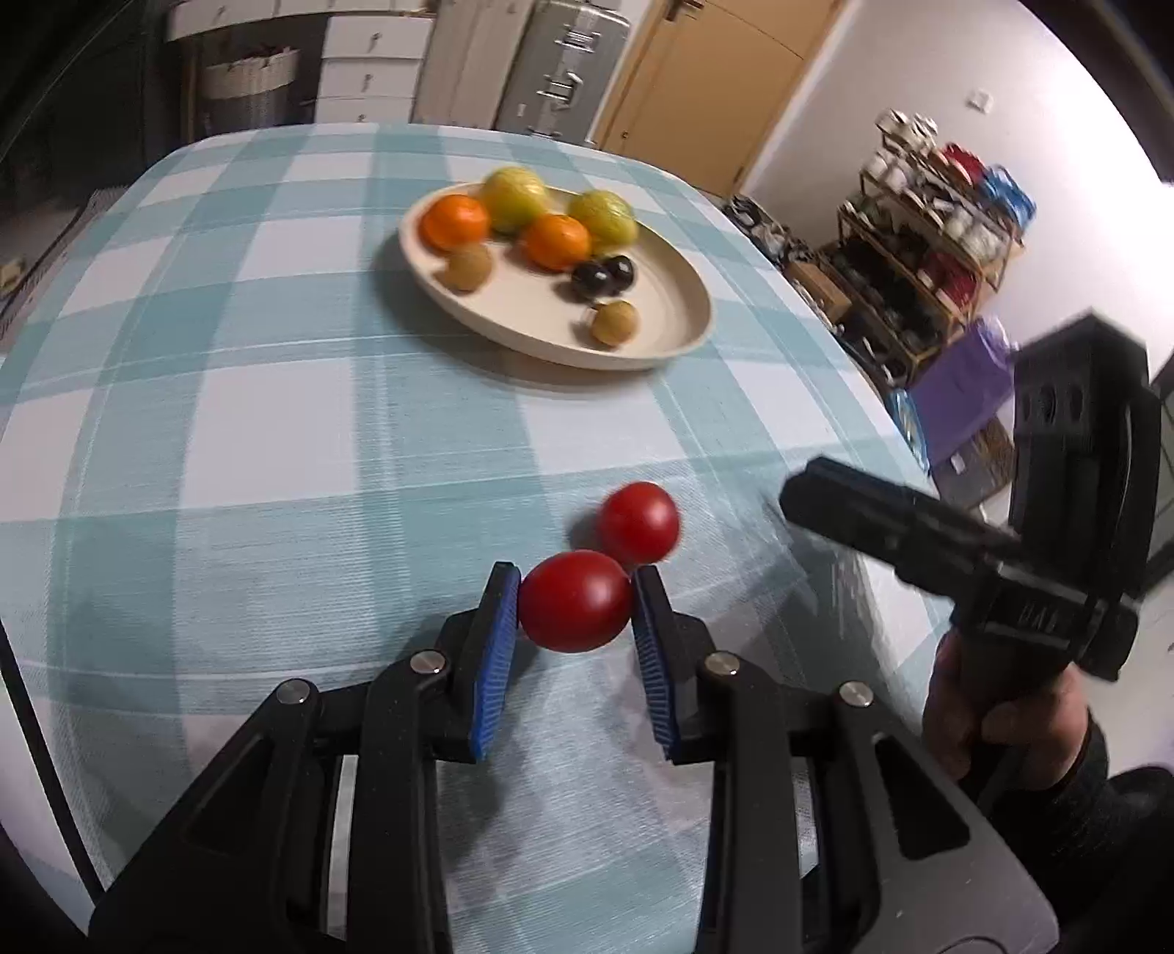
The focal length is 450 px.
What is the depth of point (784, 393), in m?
0.335
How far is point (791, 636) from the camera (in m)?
0.204
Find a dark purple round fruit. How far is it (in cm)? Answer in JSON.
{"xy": [621, 269], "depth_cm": 30.0}
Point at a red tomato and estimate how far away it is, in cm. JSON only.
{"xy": [577, 597], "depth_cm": 11.4}
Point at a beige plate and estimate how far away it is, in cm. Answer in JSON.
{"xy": [523, 310], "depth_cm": 27.4}
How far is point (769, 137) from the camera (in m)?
2.169
